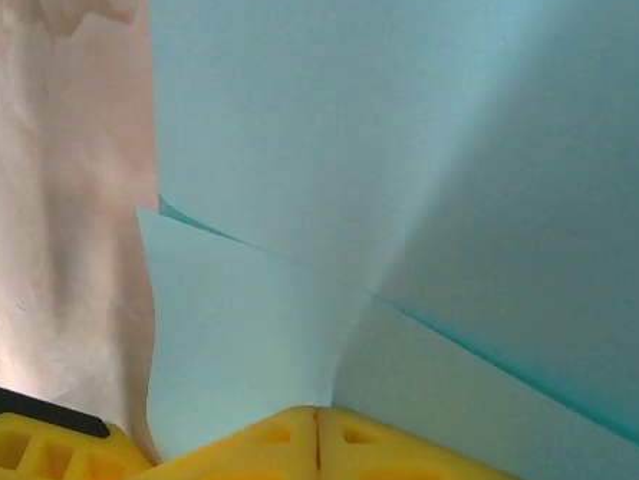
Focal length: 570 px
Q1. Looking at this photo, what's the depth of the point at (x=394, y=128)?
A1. 0.069 metres

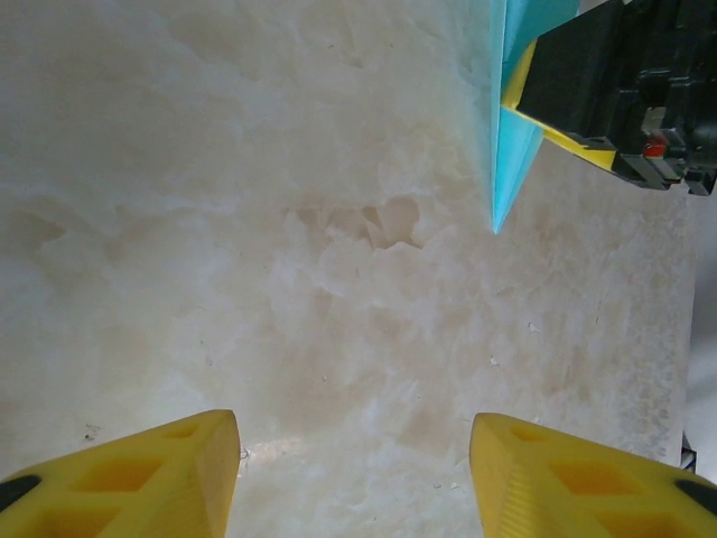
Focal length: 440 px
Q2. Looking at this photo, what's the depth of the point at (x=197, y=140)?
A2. 0.159 metres

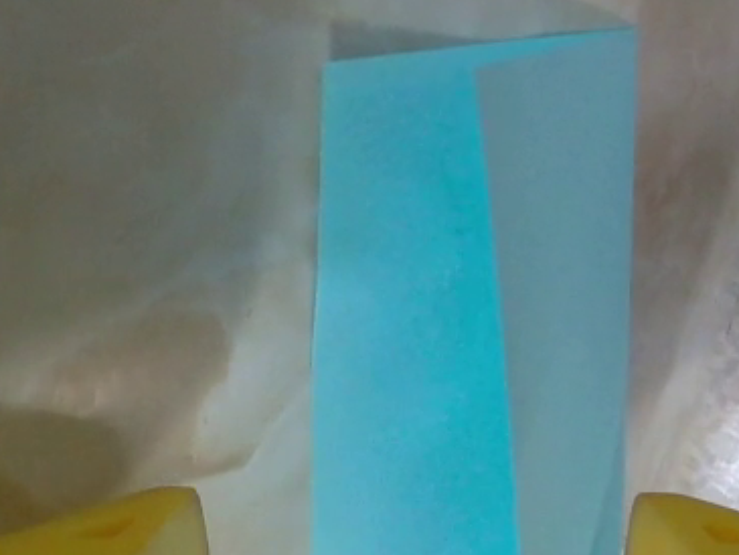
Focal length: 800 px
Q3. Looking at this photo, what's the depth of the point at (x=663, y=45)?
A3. 0.180 metres

